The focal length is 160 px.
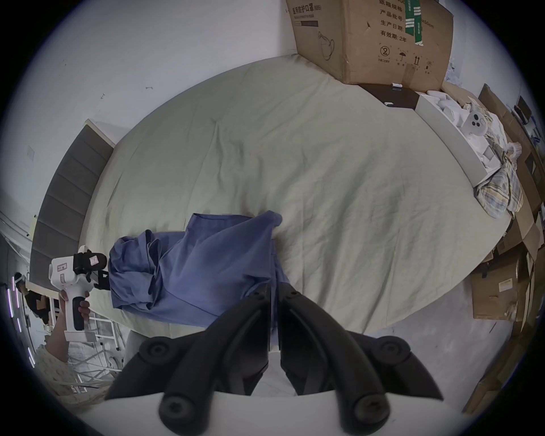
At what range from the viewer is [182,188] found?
1.036ft

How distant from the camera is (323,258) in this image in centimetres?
20.7

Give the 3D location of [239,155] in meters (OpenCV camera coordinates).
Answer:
(-0.067, -0.127, 0.310)

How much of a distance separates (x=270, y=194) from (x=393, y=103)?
460 millimetres

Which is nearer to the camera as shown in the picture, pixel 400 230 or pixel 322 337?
pixel 322 337

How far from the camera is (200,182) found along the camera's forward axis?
0.307 m

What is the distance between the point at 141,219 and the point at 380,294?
20.06 inches

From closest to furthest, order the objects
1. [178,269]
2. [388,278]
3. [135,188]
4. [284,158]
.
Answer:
[388,278], [178,269], [284,158], [135,188]

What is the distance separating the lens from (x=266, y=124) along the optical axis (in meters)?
0.334

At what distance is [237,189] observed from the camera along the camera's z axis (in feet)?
0.912

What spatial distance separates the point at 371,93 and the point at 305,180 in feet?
1.323

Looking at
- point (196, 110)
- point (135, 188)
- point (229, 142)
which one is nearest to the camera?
point (229, 142)

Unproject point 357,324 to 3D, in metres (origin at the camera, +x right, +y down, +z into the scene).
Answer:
(0.112, 0.139, 0.162)

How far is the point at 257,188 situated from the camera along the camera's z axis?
0.270 meters

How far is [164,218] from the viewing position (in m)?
0.298

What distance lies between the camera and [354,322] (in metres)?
0.165

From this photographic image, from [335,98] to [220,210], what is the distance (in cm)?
40.8

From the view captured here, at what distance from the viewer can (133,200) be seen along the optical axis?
36.2cm

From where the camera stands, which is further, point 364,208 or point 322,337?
point 364,208

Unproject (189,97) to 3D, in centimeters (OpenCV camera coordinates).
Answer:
(-41.0, -59.9, 58.4)

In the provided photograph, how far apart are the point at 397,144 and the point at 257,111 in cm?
35.1

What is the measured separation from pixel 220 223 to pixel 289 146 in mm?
194

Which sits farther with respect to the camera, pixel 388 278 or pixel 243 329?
pixel 388 278
